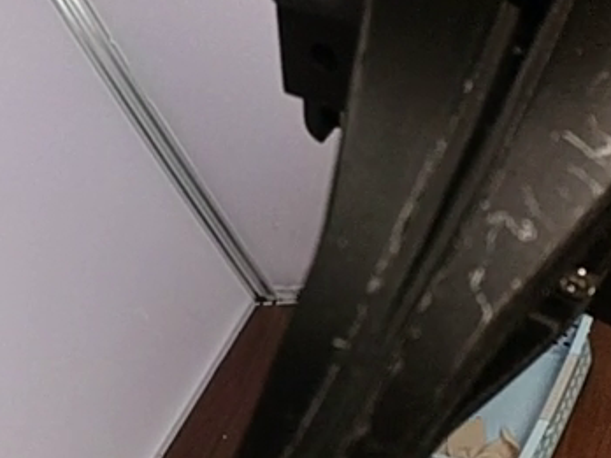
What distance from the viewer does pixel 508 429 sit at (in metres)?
0.581

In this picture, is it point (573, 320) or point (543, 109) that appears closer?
point (543, 109)

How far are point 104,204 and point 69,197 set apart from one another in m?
0.061

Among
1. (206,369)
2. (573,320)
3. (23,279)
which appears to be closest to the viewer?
(573,320)

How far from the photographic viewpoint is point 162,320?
35.41 inches

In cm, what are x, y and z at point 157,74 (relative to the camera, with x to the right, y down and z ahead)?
(-22.6, -23.6, 86.2)

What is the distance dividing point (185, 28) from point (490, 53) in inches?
30.99

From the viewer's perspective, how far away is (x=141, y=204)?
89.7 cm

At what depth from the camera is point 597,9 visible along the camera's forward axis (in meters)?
0.064

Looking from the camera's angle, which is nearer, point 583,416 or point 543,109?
point 543,109

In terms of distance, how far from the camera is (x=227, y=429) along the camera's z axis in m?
0.803

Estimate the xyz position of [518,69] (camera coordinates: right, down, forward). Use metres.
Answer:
(0.026, -0.020, 0.068)

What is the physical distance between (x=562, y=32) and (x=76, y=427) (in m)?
0.821

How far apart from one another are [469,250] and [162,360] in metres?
0.883

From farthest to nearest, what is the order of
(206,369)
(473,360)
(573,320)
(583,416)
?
(206,369), (583,416), (573,320), (473,360)

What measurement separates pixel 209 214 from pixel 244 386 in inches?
11.70

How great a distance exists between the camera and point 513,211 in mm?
59

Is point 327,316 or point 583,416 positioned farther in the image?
point 583,416

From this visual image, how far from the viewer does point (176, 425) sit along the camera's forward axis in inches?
34.37

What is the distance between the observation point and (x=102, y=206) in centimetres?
83.7

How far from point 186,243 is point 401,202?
3.022 ft

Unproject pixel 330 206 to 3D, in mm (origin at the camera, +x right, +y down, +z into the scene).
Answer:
(3, -3, 65)

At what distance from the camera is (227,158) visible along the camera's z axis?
0.912 m
